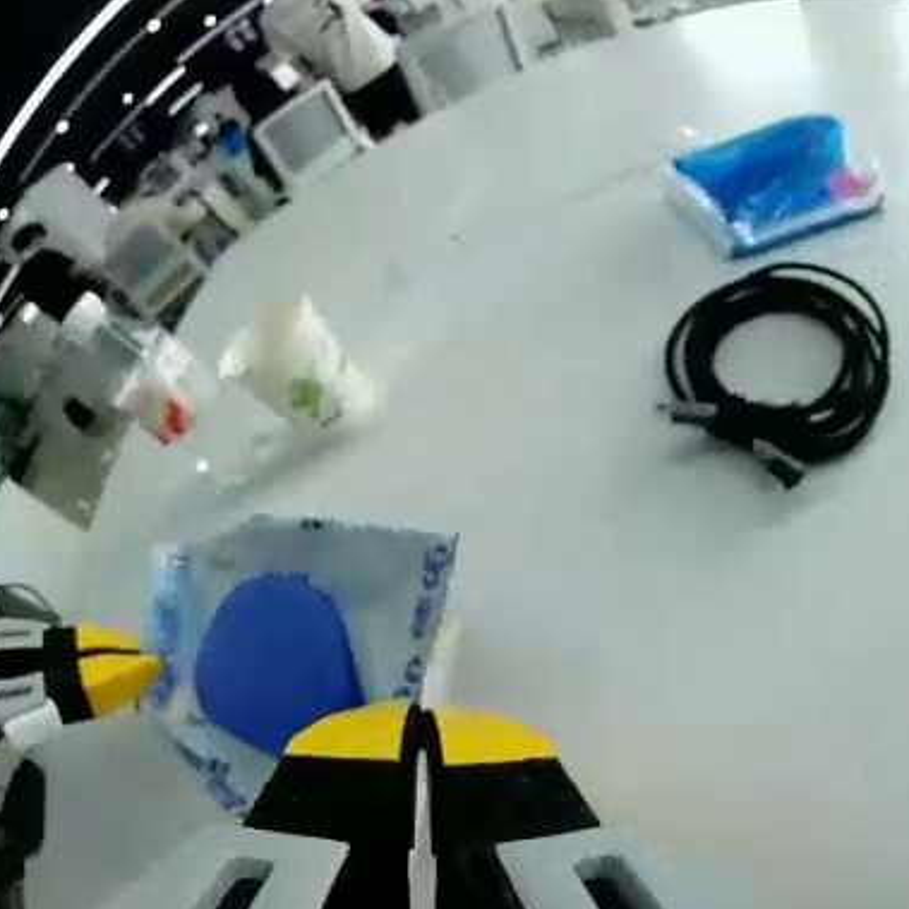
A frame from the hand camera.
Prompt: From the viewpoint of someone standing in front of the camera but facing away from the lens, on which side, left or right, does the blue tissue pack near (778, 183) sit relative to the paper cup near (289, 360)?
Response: right

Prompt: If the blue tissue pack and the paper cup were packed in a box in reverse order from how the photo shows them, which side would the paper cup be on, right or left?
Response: right

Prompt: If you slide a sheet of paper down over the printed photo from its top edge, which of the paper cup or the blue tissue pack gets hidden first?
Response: the blue tissue pack

